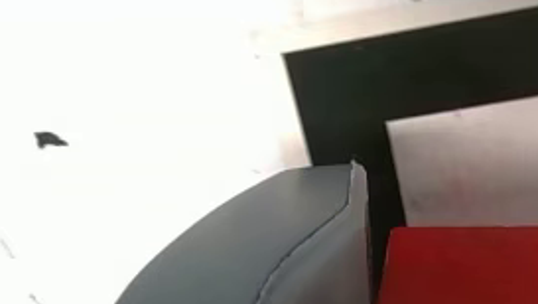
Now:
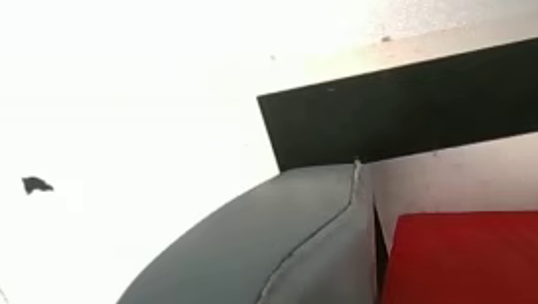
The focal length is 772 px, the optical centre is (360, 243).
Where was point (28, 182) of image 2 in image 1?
[41, 137]
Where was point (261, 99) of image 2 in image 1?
[285, 56]
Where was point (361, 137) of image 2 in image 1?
[384, 96]
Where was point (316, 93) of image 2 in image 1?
[342, 51]
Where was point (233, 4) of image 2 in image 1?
out of view
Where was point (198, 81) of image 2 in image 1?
[222, 37]
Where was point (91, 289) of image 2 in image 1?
[102, 246]
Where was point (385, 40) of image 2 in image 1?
out of view
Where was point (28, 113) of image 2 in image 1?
[43, 66]
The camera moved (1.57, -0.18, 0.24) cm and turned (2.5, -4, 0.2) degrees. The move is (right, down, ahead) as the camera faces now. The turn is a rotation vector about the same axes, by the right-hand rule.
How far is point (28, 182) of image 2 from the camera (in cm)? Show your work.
In image 1: (41, 137)
Lens distortion: small
Without the rotation = (41, 137) rotated by (-2.5, 4, -0.2) degrees = (104, 174)
Disparity in x = 104 - 28 = 76 px
Pixels from centre = 104 - 360 = -256 px
Depth = (focal length × move right - pixels from centre × move ahead) / disparity = (772 × 1.57 - (-256) × 0.24) / 76 = (1212.04 - (-61.44)) / 76 = 1273.48 / 76 = 16.8 cm
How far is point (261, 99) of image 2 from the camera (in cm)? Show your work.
In image 1: (285, 56)
Lens distortion: small
Without the rotation = (285, 56) rotated by (-2.5, 4, -0.2) degrees = (339, 92)
Disparity in x = 339 - 261 = 78 px
Pixels from centre = 339 - 360 = -21 px
Depth = (focal length × move right - pixels from centre × move ahead) / disparity = (772 × 1.57 - (-21) × 0.24) / 78 = (1212.04 - (-5.04)) / 78 = 1217.08 / 78 = 15.6 cm
